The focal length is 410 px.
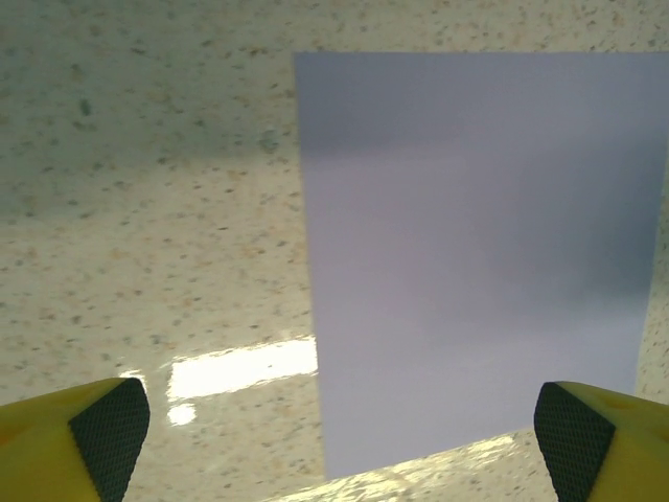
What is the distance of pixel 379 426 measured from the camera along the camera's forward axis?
0.665 ft

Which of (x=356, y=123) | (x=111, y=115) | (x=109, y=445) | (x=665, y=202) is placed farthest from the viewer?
(x=665, y=202)

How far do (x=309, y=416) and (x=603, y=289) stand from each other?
17.4 cm

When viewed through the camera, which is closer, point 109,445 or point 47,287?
point 109,445

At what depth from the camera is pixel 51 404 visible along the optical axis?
0.075 meters

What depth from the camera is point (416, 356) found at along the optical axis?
199 mm

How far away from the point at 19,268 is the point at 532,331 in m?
0.234

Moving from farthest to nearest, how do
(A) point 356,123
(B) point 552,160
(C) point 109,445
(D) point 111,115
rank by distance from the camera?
1. (B) point 552,160
2. (A) point 356,123
3. (D) point 111,115
4. (C) point 109,445

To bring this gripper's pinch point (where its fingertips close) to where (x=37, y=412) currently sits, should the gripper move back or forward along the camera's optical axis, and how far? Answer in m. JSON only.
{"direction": "back", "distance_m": 0.021}

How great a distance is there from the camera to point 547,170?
0.196m

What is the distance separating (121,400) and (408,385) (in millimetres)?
148

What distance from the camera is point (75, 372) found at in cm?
15.8

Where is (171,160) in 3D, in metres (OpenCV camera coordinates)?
(-0.060, -0.033, 0.151)

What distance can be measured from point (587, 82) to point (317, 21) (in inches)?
5.24

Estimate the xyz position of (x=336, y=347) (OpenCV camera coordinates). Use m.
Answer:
(0.001, 0.044, 0.186)

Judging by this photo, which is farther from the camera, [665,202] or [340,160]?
[665,202]

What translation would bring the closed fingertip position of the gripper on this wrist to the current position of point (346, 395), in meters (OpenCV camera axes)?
(0.004, 0.035, 0.100)

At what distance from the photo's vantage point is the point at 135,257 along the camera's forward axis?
15.5 cm

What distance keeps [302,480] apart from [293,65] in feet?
0.616

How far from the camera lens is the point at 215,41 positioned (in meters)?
0.146

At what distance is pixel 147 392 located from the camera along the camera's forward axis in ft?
0.549

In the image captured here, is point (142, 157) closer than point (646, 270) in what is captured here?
Yes

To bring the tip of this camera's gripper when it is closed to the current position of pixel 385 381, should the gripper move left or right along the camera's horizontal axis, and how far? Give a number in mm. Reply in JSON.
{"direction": "right", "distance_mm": 23}

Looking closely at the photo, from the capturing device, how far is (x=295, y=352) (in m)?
0.181

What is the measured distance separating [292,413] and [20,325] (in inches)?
4.51

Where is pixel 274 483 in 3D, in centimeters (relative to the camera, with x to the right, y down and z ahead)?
(-2.9, 11.2, 19.3)

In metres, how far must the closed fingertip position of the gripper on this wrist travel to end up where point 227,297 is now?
0.089
